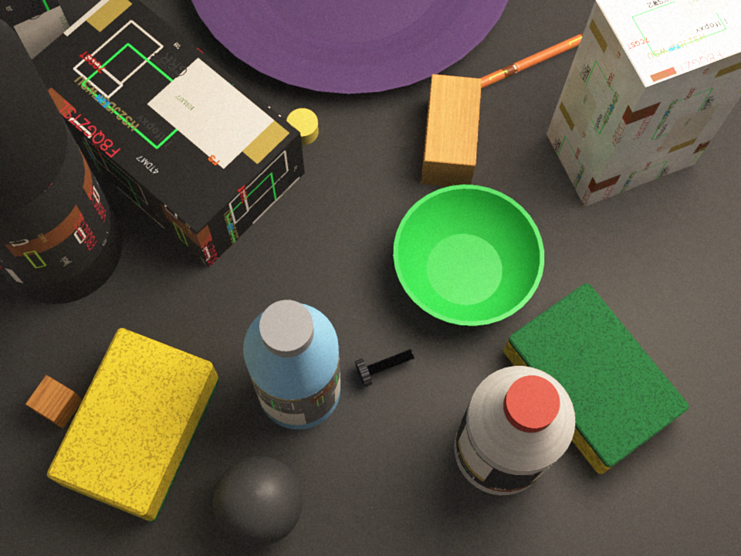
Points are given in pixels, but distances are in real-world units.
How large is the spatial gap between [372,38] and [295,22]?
0.203ft

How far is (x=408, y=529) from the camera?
68.9 centimetres

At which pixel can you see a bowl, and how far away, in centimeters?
(468, 255), 75.2 centimeters

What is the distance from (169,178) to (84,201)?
0.067 m

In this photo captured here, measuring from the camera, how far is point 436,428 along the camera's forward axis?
71.3cm

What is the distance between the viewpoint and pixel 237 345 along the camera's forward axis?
731 mm

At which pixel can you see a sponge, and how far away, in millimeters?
(598, 375), 694 millimeters

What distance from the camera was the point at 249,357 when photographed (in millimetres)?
617

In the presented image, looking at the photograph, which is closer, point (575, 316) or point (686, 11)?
point (686, 11)

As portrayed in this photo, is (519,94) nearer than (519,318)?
No

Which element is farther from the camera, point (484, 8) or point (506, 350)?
point (484, 8)

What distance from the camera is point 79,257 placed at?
68.8cm

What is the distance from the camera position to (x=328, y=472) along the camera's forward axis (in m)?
0.701

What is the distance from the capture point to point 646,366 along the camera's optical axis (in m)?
0.696

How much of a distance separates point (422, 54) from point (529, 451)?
13.30 inches

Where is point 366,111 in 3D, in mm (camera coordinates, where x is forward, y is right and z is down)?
(795, -3, -127)

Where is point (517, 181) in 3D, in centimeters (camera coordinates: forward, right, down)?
(77.7, 10.9, -7.1)

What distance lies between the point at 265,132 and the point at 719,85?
298 millimetres

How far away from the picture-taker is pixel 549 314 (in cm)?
70.8
